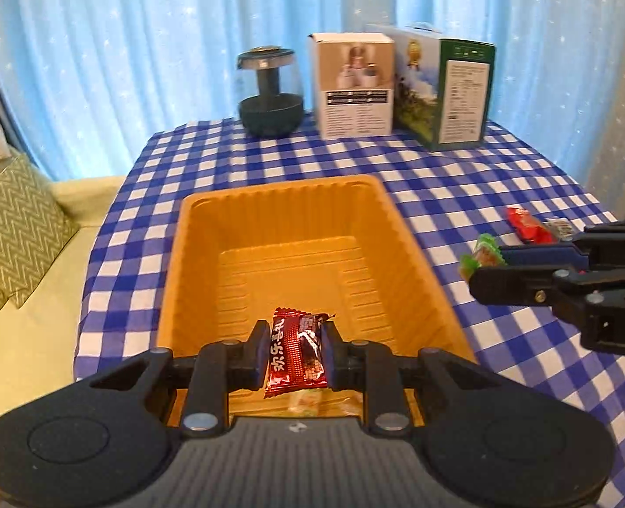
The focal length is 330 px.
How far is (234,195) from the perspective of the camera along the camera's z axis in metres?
0.334

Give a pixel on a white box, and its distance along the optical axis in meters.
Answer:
(356, 85), 0.504 meters

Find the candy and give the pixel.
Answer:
[480, 258]

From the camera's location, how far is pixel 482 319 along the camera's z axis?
28.9 centimetres

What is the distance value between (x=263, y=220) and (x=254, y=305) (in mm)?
96

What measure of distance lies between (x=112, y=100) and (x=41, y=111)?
37.0cm

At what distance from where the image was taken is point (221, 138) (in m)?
0.592

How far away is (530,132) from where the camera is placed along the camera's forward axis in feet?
2.618

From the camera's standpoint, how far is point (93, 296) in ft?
1.013

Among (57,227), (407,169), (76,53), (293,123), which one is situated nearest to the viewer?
(407,169)

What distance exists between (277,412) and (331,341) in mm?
145

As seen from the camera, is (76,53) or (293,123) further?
(76,53)

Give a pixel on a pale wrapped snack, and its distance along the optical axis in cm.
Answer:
(305, 403), 23.6 cm

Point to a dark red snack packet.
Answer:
(296, 354)

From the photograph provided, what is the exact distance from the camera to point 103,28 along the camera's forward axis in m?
0.609

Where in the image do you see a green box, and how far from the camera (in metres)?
(450,89), 0.450 metres

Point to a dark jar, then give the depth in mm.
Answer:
(270, 94), 548 mm

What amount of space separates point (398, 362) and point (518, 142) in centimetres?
68.2

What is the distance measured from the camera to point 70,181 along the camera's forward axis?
89.3cm

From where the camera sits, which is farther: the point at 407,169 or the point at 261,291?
the point at 407,169

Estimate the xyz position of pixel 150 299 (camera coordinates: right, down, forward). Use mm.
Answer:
(-170, 48, 313)

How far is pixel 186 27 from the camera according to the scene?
660 millimetres

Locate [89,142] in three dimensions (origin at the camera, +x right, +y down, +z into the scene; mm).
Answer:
(-787, -395, 913)
